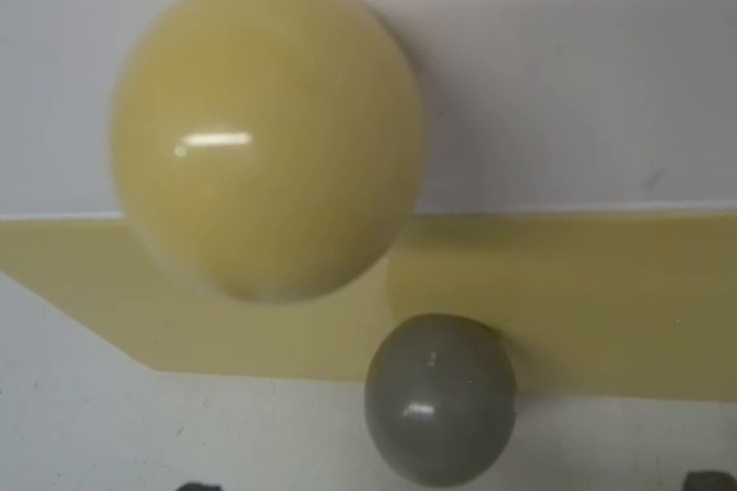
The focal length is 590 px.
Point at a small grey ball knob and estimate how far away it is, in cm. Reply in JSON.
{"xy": [437, 384], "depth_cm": 10.2}
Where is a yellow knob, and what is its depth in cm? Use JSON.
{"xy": [266, 110], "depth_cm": 5.1}
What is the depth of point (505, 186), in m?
0.080
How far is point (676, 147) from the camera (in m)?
0.072
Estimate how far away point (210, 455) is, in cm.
15.0
